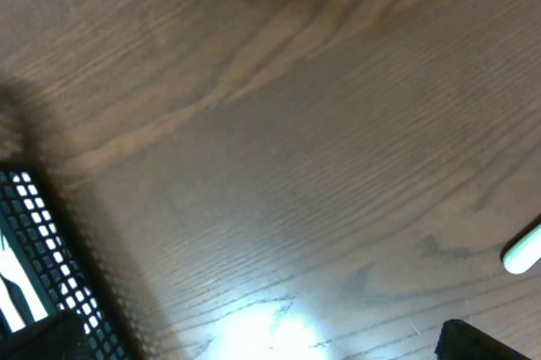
Q1. Would the fingertips overshoot the white spoon at (x=535, y=243) if the gripper advanced 300 mm?
A1. yes

Q2. From the camera's view, is my hand to the left of the white spoon at (x=535, y=243)?
A2. yes

